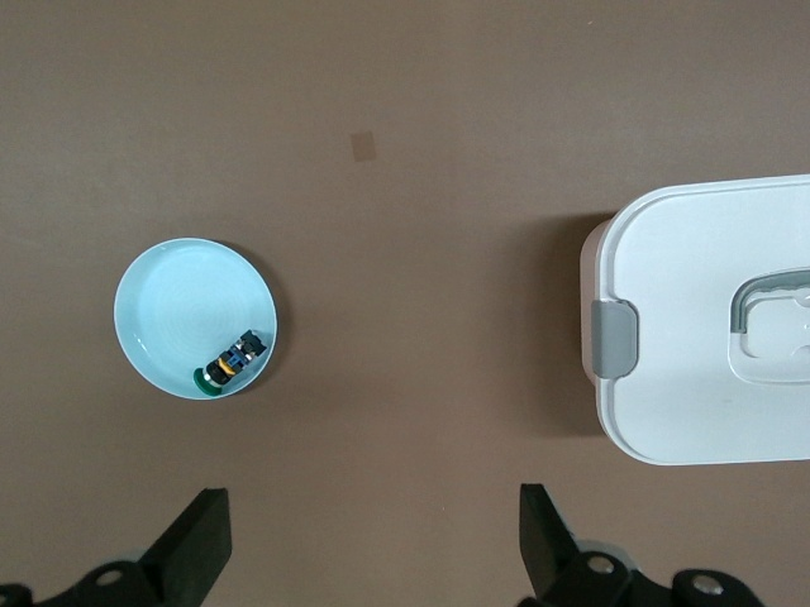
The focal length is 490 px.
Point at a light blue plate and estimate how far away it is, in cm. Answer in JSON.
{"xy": [190, 296], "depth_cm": 56.4}
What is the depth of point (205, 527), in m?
0.132
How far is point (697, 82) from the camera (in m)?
0.506
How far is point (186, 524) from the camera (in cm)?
12.6
